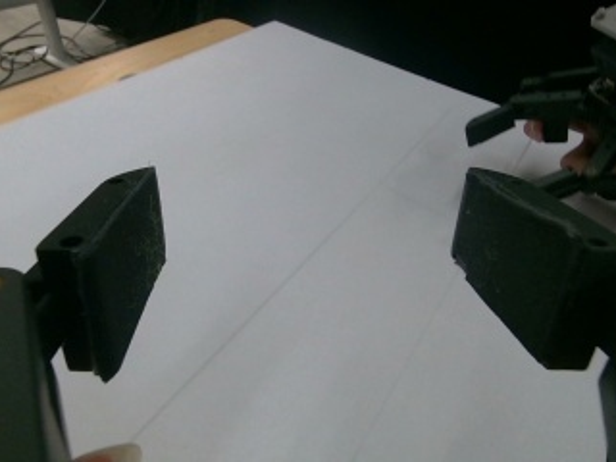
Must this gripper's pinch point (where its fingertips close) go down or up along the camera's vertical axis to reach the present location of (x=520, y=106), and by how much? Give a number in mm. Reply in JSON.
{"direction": "up", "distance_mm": 98}

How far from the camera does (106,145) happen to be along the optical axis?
0.361 m

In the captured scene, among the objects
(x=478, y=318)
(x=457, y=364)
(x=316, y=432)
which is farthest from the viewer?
(x=478, y=318)

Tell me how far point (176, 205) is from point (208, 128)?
0.116 metres

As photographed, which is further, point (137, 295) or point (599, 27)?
point (599, 27)

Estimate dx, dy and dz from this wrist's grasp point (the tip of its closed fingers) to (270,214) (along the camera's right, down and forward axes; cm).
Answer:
(-2.8, -0.8, 22.2)

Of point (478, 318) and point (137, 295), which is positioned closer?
point (137, 295)

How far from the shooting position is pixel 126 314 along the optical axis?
84mm

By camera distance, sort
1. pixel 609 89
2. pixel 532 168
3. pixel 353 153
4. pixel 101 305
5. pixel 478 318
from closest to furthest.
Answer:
1. pixel 101 305
2. pixel 478 318
3. pixel 609 89
4. pixel 353 153
5. pixel 532 168

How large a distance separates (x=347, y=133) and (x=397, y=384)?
10.51 inches

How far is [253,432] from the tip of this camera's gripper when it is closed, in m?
0.152

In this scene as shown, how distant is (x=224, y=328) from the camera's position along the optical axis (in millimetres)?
251

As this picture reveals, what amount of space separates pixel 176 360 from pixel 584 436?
0.757 ft

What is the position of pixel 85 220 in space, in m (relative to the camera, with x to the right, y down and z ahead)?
(-0.043, -0.002, 0.079)

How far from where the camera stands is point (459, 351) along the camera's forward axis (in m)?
0.267

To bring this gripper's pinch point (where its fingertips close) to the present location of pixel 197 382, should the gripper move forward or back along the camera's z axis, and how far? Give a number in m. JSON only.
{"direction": "forward", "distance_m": 0.117}

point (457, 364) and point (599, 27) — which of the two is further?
point (599, 27)

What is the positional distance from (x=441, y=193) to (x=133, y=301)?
33.7 centimetres

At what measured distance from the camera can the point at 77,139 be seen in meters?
0.361

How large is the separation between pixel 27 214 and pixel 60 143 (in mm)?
93

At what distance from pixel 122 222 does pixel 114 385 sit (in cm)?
16.9

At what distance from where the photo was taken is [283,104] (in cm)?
45.7

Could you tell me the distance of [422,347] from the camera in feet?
0.867

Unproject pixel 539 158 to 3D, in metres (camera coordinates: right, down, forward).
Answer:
(0.242, -0.076, 0.451)

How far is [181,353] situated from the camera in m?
0.235

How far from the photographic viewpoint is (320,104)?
0.469 meters

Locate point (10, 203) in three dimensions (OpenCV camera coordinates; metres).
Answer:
(-0.222, -0.021, 0.296)
